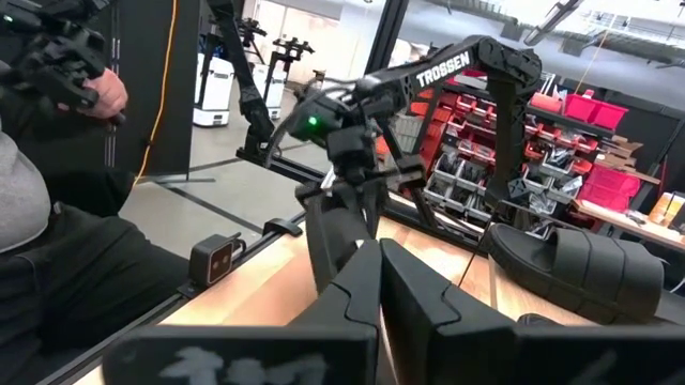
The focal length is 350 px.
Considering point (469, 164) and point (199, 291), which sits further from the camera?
point (469, 164)

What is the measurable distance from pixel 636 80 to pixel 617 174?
243.3 cm

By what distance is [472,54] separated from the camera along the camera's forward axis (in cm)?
55.2

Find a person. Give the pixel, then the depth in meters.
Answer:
[44, 214], 0.556 meters

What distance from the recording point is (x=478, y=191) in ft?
6.634

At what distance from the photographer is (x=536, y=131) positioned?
189.8cm

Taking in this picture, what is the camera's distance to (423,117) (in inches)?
93.50

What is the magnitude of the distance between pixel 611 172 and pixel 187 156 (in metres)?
2.561

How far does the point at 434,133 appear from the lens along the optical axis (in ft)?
7.529

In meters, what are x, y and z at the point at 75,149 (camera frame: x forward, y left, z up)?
(1.756, 1.369, 0.229)

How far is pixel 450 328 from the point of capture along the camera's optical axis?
2.20 inches

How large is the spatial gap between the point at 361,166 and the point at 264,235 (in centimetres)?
19.6

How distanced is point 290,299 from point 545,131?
6.320 feet

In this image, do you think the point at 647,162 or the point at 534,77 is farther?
the point at 647,162

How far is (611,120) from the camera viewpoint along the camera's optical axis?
176.6 centimetres

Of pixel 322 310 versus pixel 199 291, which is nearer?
pixel 322 310

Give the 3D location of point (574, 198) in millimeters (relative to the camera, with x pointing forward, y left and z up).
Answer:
(1885, -1256, -23)

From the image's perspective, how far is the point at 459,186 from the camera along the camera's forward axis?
2.082 m
